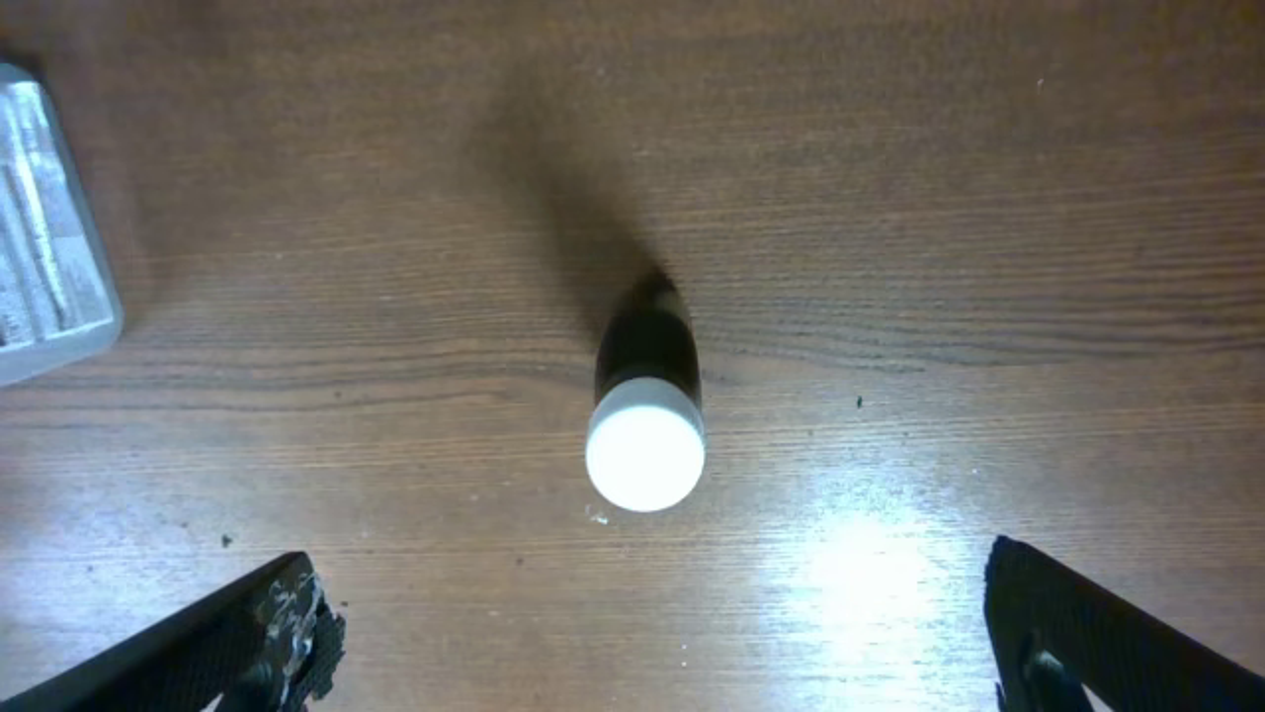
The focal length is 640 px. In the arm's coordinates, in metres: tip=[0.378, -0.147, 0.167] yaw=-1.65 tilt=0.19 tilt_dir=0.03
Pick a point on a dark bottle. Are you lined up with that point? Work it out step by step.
Dark bottle: at (647, 445)
Spot straight below the gripper: (633, 440)
Offset right in the picture ≈ 0.003 m
Offset up in the picture ≈ -0.002 m
Picture right, in the arm's axes = (cos(yaw), sin(yaw)) = (cos(-1.65), sin(-1.65)) = (-0.079, -0.997)
Picture up, in the arm's axes = (-sin(yaw), cos(yaw)) = (0.997, -0.079)
Move = offset right * picture right + offset up * picture up = 0.003 * (-0.079, -0.997) + (-0.002) * (0.997, -0.079) = (-0.002, -0.003) m
Target = tip + move = (0.378, -0.147) + (-0.002, -0.003) = (0.376, -0.150) m
Length of the move = sqrt((-0.002)^2 + (-0.003)^2) = 0.004 m
Lined up (within 0.02 m)? 0.004 < 0.02, so yes
